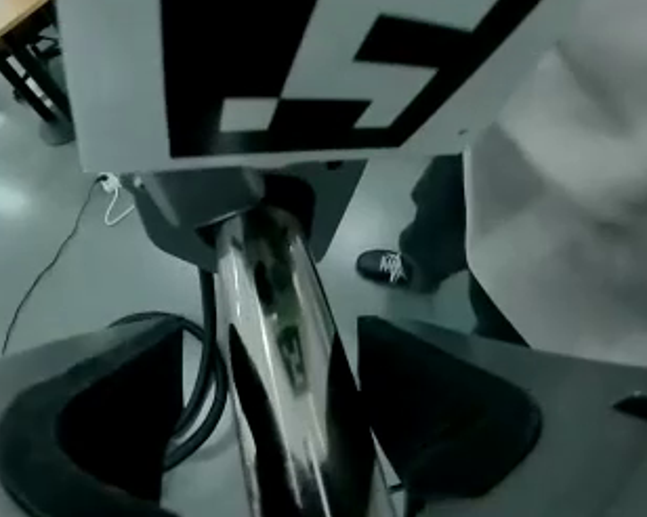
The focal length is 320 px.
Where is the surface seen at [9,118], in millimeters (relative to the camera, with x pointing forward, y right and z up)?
(1465, -2251, 863)

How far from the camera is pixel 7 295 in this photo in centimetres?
106.4

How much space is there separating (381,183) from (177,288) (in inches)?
33.17

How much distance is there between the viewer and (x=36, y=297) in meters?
1.064

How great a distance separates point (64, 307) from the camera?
1.053m

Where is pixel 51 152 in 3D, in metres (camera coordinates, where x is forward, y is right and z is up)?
(1.324, -1.520, 0.512)

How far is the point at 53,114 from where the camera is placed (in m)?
1.412

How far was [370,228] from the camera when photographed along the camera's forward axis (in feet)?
3.738

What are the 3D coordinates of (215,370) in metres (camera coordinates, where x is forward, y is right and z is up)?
(1.000, -0.330, -0.372)

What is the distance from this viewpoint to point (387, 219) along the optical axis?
1.146m

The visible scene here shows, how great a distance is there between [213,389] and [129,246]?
63.6 centimetres

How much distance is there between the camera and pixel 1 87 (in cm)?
163.1

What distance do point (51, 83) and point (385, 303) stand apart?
69.76 inches

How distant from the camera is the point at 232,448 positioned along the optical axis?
3.016 ft

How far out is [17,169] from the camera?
4.261 feet
